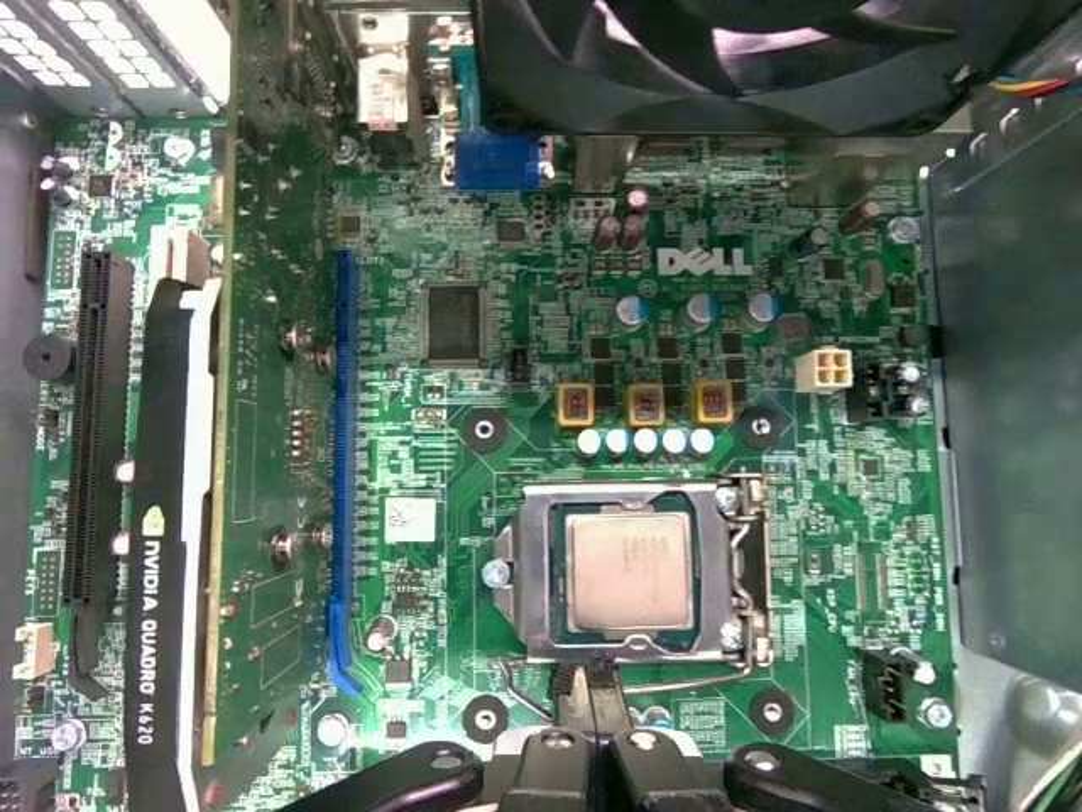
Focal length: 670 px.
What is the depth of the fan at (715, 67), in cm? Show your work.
Actual span ≈ 9.2 cm
Edges: (482, 67), (996, 67)
Apparent span = 996 − 482 = 514 px
Distance = focal length × actual span ÷ apparent span = 670 × 9.2 ÷ 514 = 12.0 cm
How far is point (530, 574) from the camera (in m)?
0.175
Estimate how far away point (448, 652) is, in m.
0.175
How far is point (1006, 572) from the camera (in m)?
0.171
